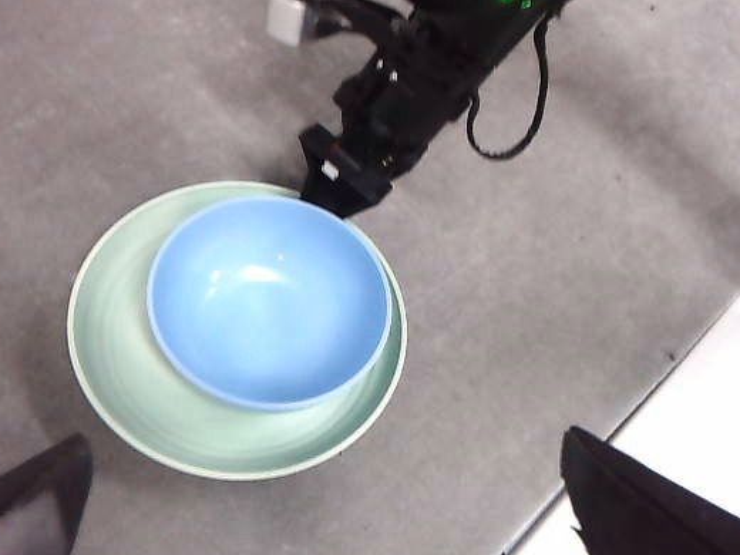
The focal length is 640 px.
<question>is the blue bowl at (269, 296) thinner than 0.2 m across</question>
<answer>yes</answer>
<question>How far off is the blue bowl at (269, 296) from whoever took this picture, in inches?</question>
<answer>16.0 in</answer>
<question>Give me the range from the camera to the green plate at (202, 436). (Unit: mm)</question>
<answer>335 mm</answer>
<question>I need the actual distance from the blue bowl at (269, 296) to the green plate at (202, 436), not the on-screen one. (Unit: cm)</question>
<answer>10.5 cm</answer>
